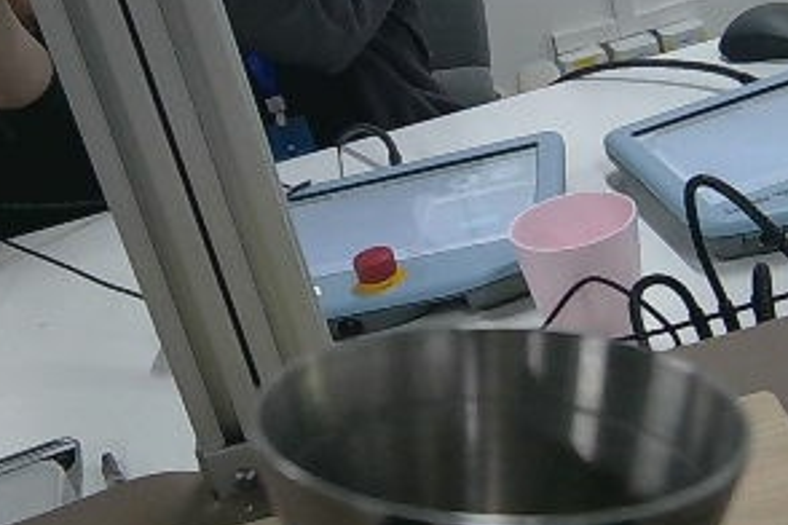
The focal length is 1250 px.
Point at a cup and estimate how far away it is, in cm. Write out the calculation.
Position in the image: (580, 234)
Edges: (521, 265), (639, 265)
Size in the image = 639 − 521 = 118 px
Real size ≈ 6.7 cm
Depth = focal length × real size ÷ size in the image = 1250 × 6.7 ÷ 118 = 71.0 cm
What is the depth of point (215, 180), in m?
0.468
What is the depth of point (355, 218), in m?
0.960
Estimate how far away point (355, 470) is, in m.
0.131
